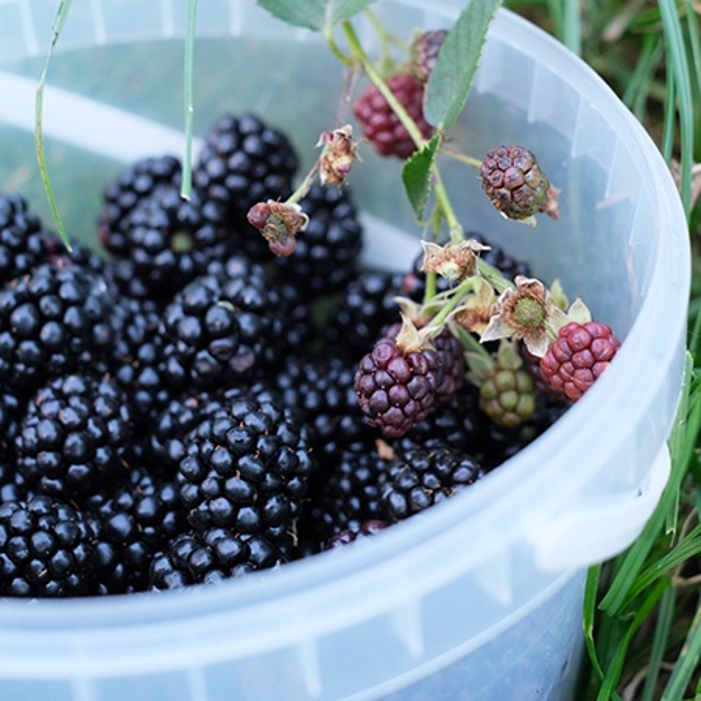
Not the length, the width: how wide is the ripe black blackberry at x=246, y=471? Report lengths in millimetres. Approximately 23 millimetres.
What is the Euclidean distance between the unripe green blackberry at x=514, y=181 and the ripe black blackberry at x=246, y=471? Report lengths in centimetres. Estimated: 7.2 centimetres.
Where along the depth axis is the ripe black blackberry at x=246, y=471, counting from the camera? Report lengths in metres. 0.308 metres or so.
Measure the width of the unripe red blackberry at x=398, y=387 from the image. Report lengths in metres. Just about 0.016 metres.
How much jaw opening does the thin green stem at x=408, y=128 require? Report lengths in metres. Looks like 0.002 metres.
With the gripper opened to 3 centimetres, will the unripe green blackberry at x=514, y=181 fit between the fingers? Yes.
